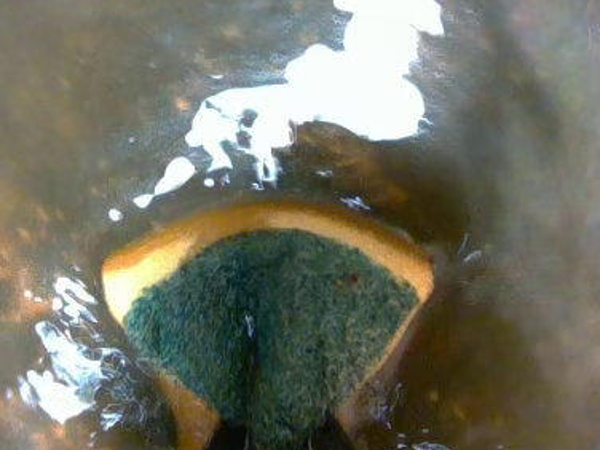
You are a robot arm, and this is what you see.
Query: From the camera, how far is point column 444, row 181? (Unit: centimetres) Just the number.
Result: 8.7
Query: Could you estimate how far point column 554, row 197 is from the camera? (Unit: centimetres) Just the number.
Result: 9.0
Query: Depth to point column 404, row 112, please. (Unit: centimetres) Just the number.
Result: 8.6
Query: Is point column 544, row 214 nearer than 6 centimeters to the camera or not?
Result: No.
